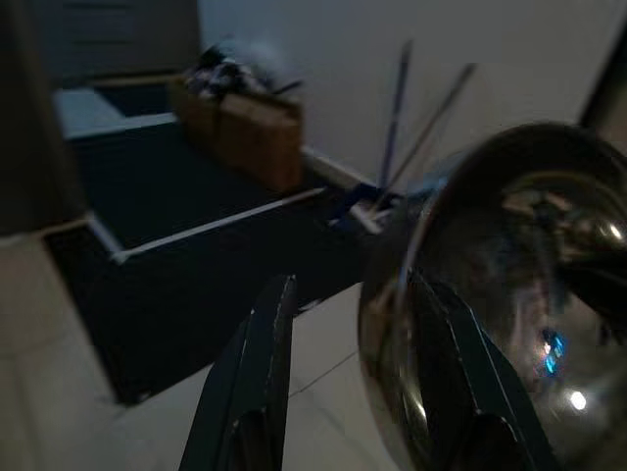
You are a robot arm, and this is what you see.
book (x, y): book not found
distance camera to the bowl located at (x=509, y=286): 0.183m
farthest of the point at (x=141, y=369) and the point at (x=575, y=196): the point at (x=141, y=369)
